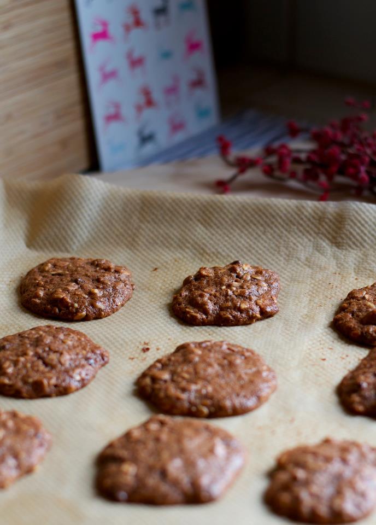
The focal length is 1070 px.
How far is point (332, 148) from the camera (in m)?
0.721
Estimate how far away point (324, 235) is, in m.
0.658
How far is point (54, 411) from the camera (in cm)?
56.2
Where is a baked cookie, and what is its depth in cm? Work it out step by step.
Position in the image: (170, 462)
Endpoints: (98, 471), (244, 454)
Apparent size = √((244 − 98)² + (471 − 454)²) = 147 px
True size ≈ 7.3 cm
Depth = focal length × true size ÷ apparent size = 1070 × 7.3 ÷ 147 = 53.1 cm
